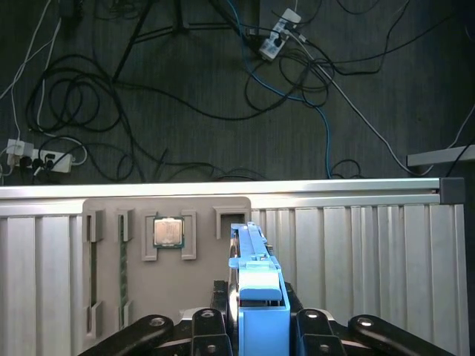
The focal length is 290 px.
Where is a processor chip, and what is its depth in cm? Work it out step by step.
Position in the image: (168, 233)
Edge pixels: (168, 217), (168, 247)
Apparent span = 247 - 217 = 30 px
True span ≈ 3.6 cm
Depth = focal length · true span / apparent span = 290 · 3.6 / 30 = 34.8 cm
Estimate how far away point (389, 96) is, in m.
1.30
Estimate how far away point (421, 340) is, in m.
0.10
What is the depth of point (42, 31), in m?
1.16
